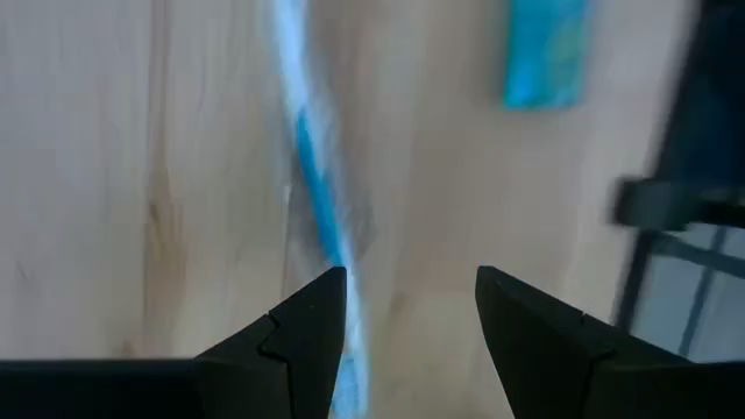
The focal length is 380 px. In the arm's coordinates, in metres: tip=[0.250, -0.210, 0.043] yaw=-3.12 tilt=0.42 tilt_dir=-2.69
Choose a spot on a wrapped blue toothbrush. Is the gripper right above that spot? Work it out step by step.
Wrapped blue toothbrush: pixel (310, 151)
Going straight down, the gripper lands at: (359, 243)
Error right in the picture ≈ -0.018 m
Error up in the picture ≈ 0.036 m
Picture right, in the arm's axes = (cos(yaw), sin(yaw)) = (cos(-3.12), sin(-3.12)) = (-1.000, -0.022)
Picture up, in the arm's axes = (-sin(yaw), cos(yaw)) = (0.022, -1.000)
Move = error right · picture right + error up · picture up = -0.018 · (-1.000, -0.022) + 0.036 · (0.022, -1.000) = (0.019, -0.036) m
New position = tip + move = (0.250, -0.210) + (0.019, -0.036) = (0.269, -0.246) m
Distance to move = √(0.019² + (-0.036)²) = 0.041 m
Lined up (within 0.02 m)? 0.041 ≥ 0.02, so no
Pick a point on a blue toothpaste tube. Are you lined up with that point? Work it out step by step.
Blue toothpaste tube: pixel (545, 52)
Going straight down, the gripper lands at: (359, 243)
Error right in the picture ≈ 0.068 m
Error up in the picture ≈ 0.073 m
Picture right, in the arm's axes = (cos(yaw), sin(yaw)) = (cos(-3.12), sin(-3.12)) = (-1.000, -0.022)
Picture up, in the arm's axes = (-sin(yaw), cos(yaw)) = (0.022, -1.000)
Move = error right · picture right + error up · picture up = 0.068 · (-1.000, -0.022) + 0.073 · (0.022, -1.000) = (-0.066, -0.074) m
New position = tip + move = (0.250, -0.210) + (-0.066, -0.074) = (0.184, -0.284) m
Distance to move = √((-0.066)² + (-0.074)²) = 0.099 m
Lined up (within 0.02 m)? 0.099 ≥ 0.02, so no
